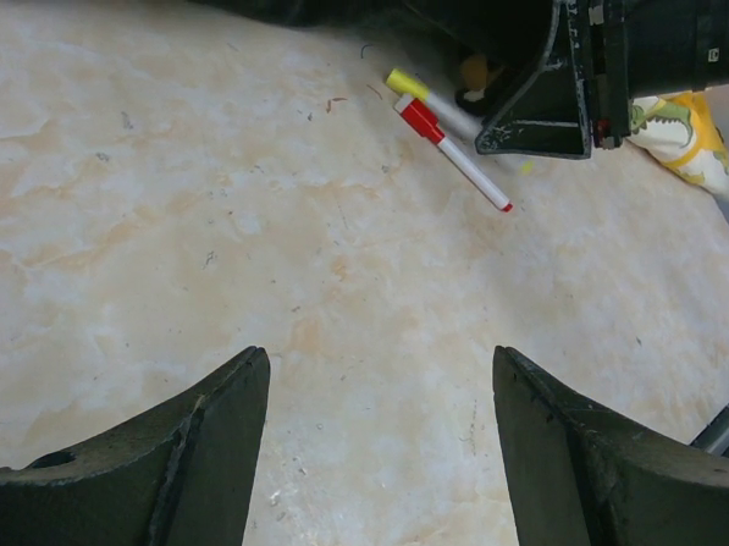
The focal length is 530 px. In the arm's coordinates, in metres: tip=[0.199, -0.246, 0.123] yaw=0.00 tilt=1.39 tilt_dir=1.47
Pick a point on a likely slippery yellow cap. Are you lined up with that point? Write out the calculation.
Likely slippery yellow cap: at (402, 82)
Spot straight below the gripper: (257, 440)
Offset right in the picture ~ 0.067 m
Offset up in the picture ~ 0.251 m
Picture right, in the arm's axes = (cos(yaw), sin(yaw)) = (cos(0.00), sin(0.00)) = (1.000, 0.000)
Picture up, in the arm's axes = (-sin(yaw), cos(yaw)) = (0.000, 1.000)
Move = offset right * picture right + offset up * picture up = 0.067 * (1.000, 0.000) + 0.251 * (0.000, 1.000) = (0.067, 0.251) m
Goal = tip + move = (0.199, -0.246) + (0.067, 0.251) = (0.266, 0.005) m
Distance to move = sqrt(0.067**2 + 0.251**2) = 0.260 m
Lined up (within 0.02 m)? 0.260 >= 0.02, so no
